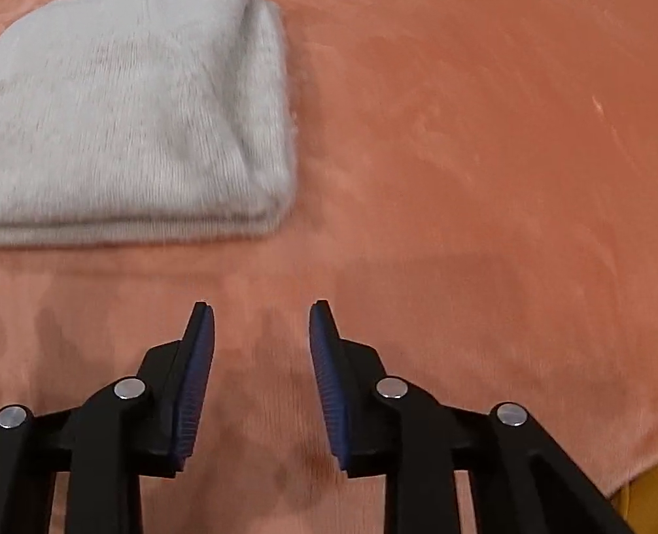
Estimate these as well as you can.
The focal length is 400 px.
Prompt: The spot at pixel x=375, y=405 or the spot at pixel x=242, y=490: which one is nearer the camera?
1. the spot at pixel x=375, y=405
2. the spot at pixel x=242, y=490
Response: 1

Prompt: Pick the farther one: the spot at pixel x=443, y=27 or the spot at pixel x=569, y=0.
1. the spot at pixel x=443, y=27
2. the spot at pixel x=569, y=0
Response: 2

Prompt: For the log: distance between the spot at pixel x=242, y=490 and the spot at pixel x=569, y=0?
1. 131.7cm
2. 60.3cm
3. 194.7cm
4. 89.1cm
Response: 2

